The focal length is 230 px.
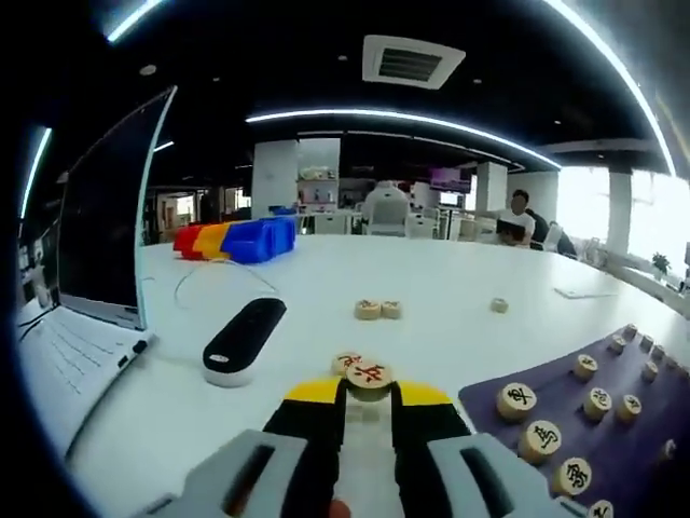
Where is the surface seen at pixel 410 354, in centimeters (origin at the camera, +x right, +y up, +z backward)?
(4.1, -6.3, -17.9)

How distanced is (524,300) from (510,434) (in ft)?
0.882

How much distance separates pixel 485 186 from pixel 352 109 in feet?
14.373

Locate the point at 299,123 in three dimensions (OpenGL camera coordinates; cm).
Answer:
(-126.5, 314.2, -373.0)

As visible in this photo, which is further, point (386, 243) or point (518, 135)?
point (518, 135)

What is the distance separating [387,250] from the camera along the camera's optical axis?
591 mm

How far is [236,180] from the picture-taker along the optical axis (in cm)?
442.7

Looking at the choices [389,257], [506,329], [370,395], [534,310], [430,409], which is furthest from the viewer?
[389,257]

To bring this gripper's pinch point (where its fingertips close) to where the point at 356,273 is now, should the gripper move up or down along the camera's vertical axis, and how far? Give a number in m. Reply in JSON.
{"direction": "up", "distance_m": 0.058}

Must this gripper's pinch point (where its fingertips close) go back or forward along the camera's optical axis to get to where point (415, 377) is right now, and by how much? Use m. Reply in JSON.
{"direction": "forward", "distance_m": 0.028}

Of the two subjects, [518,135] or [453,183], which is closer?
[453,183]

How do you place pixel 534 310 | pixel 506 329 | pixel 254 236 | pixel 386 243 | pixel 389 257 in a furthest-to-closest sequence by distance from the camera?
pixel 386 243 > pixel 389 257 > pixel 254 236 > pixel 534 310 > pixel 506 329

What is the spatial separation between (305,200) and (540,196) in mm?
5604

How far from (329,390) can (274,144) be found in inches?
212.83

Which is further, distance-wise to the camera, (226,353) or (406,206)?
(406,206)

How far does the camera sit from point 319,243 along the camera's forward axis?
0.662 metres

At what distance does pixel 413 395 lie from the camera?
8.9 cm

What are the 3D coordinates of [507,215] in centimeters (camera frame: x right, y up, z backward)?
(163.1, 70.3, -210.2)

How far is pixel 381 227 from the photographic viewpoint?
2544mm

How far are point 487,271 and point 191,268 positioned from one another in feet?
2.102

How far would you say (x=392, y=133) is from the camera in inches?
170.59

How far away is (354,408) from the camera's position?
0.122 m

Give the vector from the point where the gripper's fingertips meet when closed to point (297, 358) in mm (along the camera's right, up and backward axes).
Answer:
(-48, -12, -41)

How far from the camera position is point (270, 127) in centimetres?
367.9

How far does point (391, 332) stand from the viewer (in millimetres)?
212

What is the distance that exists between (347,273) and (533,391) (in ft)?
1.047

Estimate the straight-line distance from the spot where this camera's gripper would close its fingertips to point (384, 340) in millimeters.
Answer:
79
